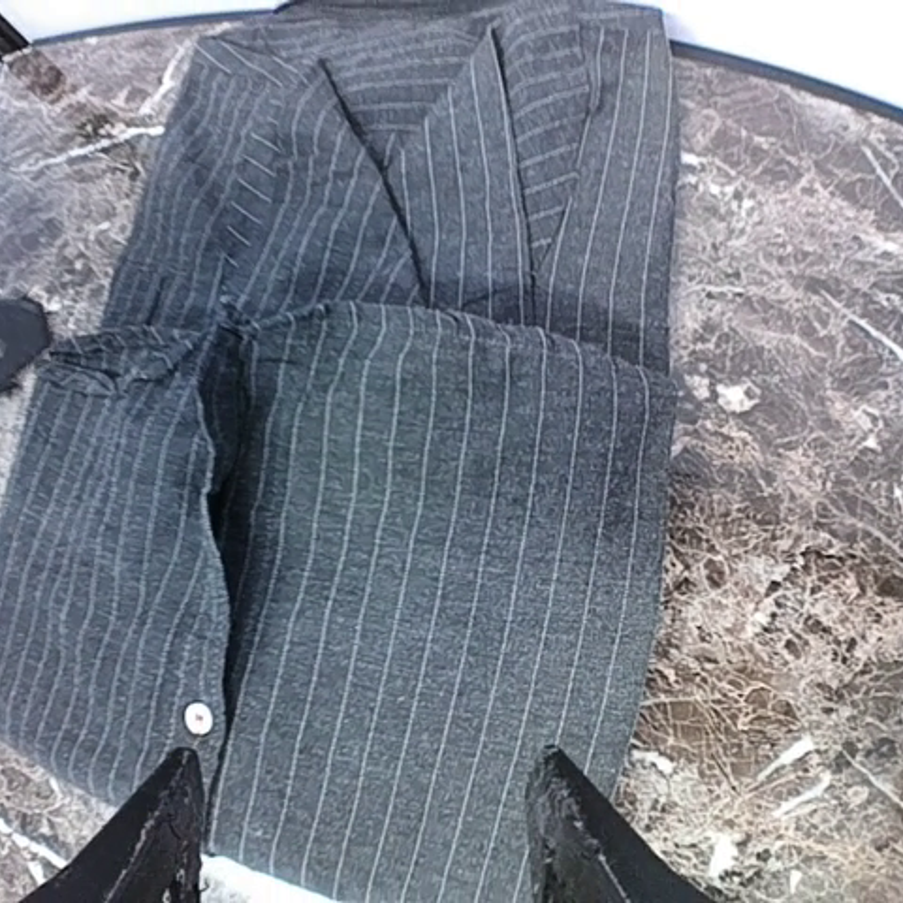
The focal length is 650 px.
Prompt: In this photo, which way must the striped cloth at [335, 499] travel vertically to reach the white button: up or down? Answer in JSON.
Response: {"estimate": "down"}

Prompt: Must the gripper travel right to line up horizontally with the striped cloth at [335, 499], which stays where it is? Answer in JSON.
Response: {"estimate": false}

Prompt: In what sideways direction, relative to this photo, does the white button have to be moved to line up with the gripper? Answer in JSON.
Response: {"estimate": "right"}

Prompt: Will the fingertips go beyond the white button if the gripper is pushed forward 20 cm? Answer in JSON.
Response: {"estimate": true}

